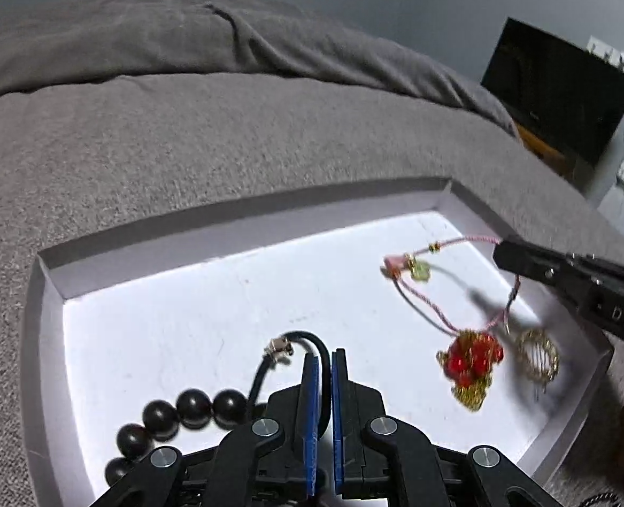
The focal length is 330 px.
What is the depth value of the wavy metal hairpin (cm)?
not in the image
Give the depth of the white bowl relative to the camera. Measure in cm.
not in this picture
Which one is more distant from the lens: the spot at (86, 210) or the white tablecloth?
not in view
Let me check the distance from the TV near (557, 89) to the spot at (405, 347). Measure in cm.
149.3 centimeters
